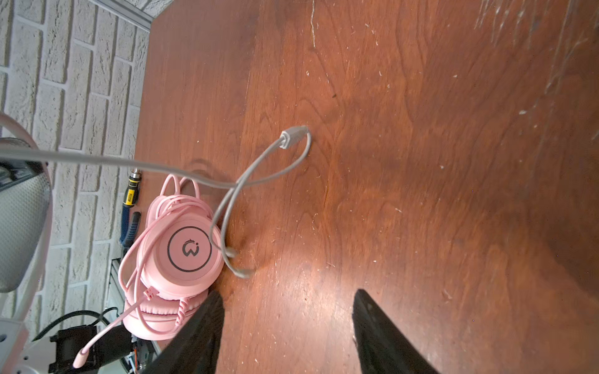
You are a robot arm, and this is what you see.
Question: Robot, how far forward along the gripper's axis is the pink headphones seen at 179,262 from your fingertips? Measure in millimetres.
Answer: 117

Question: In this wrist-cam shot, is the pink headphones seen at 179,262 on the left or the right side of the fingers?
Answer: left

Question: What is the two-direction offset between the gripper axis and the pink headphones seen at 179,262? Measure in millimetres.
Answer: left by 121 and down by 100

